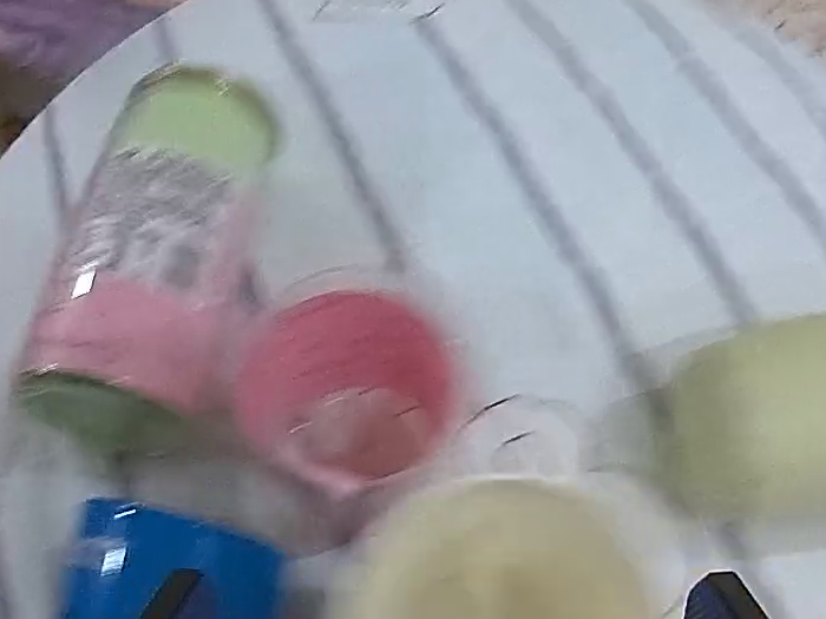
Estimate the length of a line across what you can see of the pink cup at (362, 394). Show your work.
Actual size ≈ 6.1 cm
Edge pixels: (254, 333), (445, 441)
Size in pixels = √((445 − 254)² + (441 − 333)²) = 219 px
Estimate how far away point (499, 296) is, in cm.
28.3
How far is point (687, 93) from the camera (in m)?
0.34
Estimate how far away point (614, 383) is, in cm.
27.2
